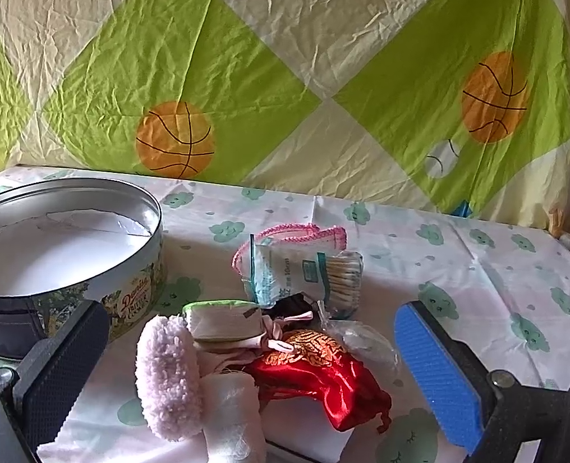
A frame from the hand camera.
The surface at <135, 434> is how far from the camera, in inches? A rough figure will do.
7 inches
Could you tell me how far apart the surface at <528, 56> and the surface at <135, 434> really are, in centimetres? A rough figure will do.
70 centimetres
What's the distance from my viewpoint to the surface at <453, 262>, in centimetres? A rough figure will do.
42 centimetres
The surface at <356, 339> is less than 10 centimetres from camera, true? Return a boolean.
false
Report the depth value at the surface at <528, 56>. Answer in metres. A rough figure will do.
0.42 metres
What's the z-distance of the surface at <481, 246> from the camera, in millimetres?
460 millimetres
